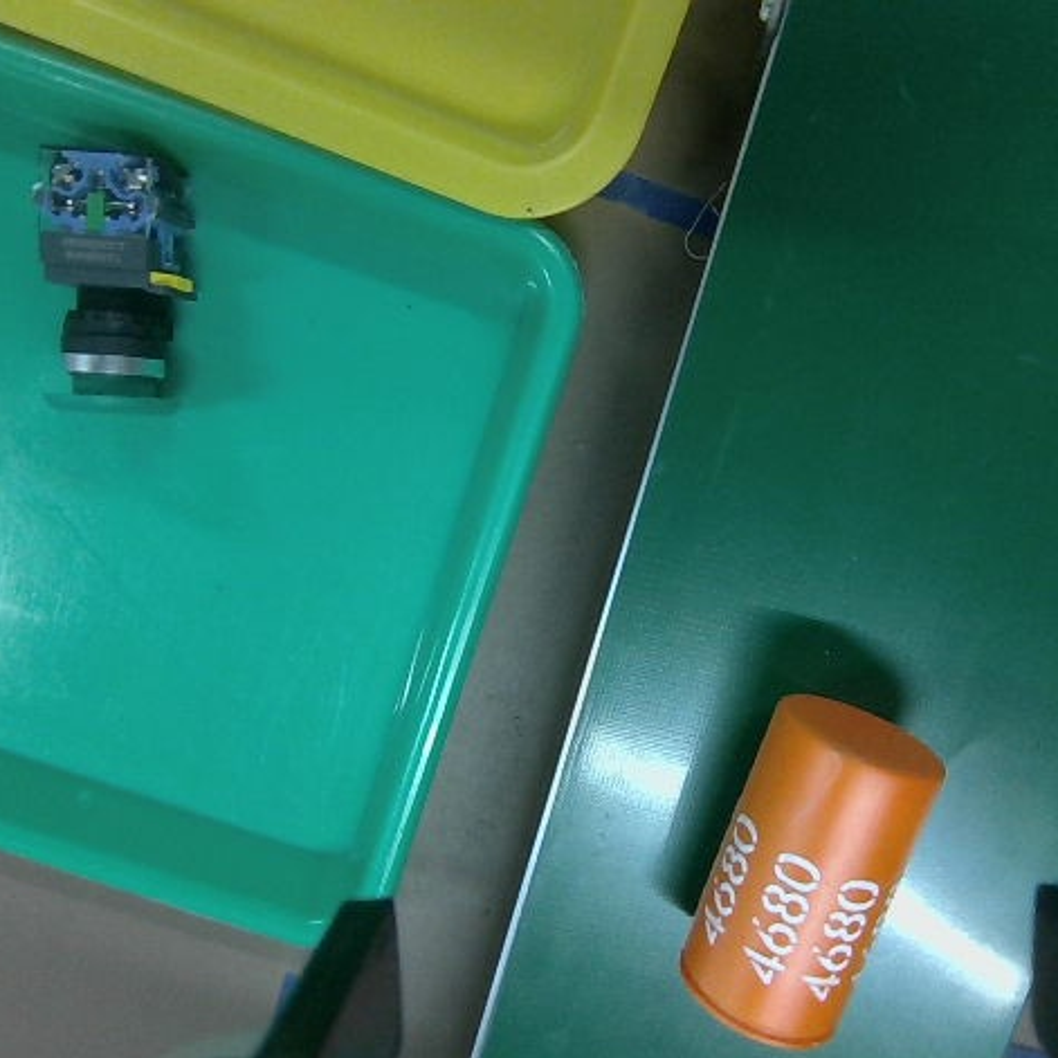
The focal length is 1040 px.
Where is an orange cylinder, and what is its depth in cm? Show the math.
Pixel: (838, 796)
Edge pixels: (737, 1029), (872, 715)
Span in pixels = √((872 − 737)² + (1029 − 715)²) = 342 px
True span ≈ 8.6 cm
Depth = focal length × true span ÷ span in pixels = 1040 × 8.6 ÷ 342 = 26.2 cm
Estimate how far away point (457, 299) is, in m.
0.335
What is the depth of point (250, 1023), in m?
0.384
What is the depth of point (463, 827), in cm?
36.8
